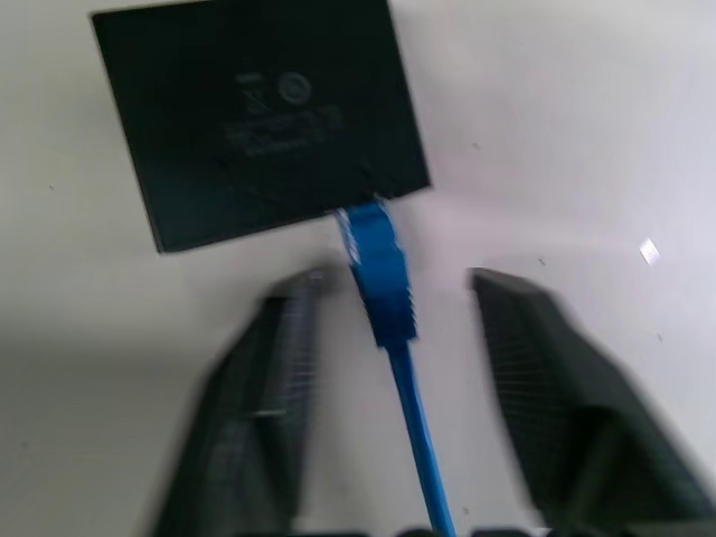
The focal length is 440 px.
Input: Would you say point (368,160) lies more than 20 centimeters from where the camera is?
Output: no
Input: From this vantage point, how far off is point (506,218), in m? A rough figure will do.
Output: around 0.11 meters
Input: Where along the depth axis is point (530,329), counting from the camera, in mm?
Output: around 75 millimeters
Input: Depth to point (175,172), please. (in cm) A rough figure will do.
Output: around 8 centimeters
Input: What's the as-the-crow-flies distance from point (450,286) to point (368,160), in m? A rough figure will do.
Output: around 0.04 meters
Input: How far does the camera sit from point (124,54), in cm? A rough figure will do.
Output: around 8 centimeters
